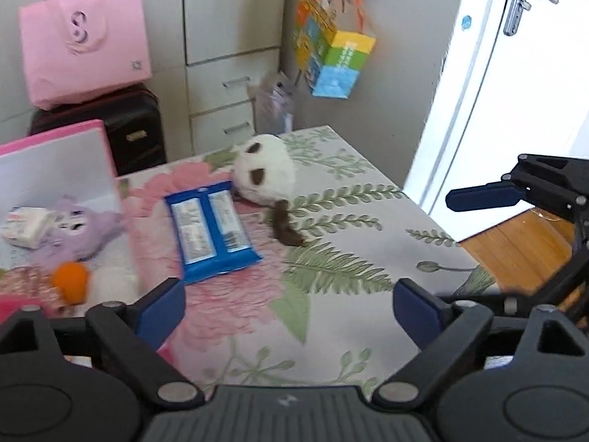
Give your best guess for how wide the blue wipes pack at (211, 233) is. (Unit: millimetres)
Just about 71 millimetres.
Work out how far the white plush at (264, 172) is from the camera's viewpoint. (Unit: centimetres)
41.4 centimetres or so.
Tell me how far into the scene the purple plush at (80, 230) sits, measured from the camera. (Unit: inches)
Depth: 13.5 inches.
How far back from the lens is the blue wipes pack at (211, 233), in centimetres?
The blue wipes pack at (211, 233) sits about 38.6 centimetres away.
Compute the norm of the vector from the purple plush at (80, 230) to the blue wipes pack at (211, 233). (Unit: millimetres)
They're about 139 millimetres apart.
